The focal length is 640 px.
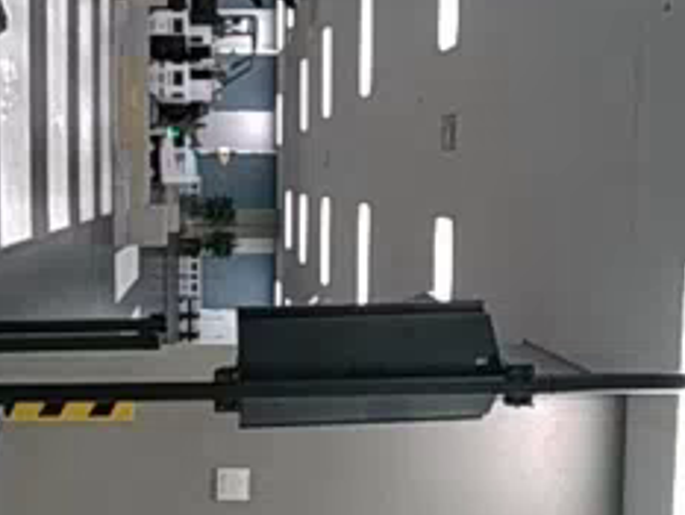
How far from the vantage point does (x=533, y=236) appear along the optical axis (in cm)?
340.5

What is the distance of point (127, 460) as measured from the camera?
2.354 m

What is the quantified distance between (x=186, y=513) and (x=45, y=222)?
7.272 ft

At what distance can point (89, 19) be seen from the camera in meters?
4.966

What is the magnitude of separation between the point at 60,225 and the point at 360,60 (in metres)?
3.871

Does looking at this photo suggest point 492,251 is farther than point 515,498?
Yes

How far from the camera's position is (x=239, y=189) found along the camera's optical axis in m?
10.973

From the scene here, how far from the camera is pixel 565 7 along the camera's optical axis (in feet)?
10.001

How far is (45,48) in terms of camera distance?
3.677 m

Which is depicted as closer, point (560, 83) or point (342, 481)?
point (342, 481)

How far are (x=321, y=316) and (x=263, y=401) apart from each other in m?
0.281

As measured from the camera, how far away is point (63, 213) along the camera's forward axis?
4228 mm

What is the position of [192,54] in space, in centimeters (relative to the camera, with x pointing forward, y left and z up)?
(936.4, 229.7, 311.5)

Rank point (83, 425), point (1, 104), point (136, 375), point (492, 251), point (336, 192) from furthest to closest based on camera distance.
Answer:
point (336, 192), point (492, 251), point (1, 104), point (136, 375), point (83, 425)

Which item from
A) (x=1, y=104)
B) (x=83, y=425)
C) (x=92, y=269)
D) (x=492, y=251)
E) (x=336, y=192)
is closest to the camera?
(x=83, y=425)

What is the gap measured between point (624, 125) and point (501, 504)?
1552 millimetres

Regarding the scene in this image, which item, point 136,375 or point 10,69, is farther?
point 10,69

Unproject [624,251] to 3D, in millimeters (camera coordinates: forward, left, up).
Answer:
(2675, -1075, 30)

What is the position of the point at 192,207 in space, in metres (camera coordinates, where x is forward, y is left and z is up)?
(10.861, 2.634, 0.875)

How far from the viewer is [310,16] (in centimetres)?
894.6

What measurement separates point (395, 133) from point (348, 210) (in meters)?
1.826

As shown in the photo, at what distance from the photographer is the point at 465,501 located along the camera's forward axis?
103.02 inches

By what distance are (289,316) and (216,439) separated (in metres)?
0.898
